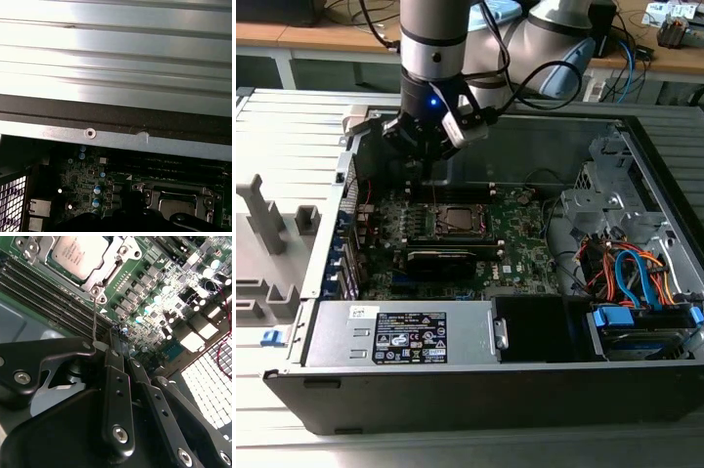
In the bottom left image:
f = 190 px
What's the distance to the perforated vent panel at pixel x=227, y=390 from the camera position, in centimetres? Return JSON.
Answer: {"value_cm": 17.5}
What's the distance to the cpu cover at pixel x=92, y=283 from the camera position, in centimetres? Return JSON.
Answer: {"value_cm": 18.9}
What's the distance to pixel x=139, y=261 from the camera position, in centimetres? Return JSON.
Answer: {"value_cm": 18.8}
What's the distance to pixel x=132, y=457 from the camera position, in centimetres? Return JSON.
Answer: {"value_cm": 6.5}
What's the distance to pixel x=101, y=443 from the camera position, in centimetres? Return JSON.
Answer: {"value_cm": 6.0}
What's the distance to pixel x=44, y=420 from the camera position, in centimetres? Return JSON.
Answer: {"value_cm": 6.2}
